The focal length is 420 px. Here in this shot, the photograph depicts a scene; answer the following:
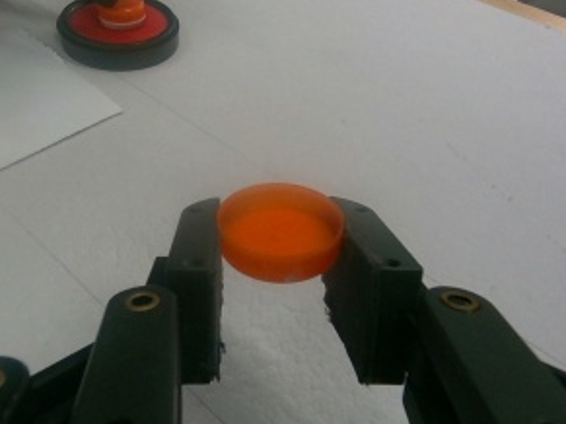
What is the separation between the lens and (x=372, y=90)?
25.3 cm

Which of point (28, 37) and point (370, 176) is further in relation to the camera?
point (28, 37)

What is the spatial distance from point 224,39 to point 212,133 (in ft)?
0.299

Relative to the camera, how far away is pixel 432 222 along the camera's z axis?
0.628 ft

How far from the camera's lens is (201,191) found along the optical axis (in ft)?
0.584

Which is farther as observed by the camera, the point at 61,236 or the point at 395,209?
the point at 395,209

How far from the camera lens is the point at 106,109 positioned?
20.0 cm

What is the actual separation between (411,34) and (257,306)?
0.248 m

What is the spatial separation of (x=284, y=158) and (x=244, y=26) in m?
0.128

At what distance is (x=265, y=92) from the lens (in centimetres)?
23.3

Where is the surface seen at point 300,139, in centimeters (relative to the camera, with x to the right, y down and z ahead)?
(0.8, -3.6, 21.2)

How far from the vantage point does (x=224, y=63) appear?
0.245 meters

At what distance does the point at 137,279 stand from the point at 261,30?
0.199m

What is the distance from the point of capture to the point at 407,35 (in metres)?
0.306

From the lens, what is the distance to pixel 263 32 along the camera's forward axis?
27.7 centimetres

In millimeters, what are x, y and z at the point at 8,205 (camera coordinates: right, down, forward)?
(-107, -3, 154)

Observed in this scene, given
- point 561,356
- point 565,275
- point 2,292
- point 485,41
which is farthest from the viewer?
point 485,41
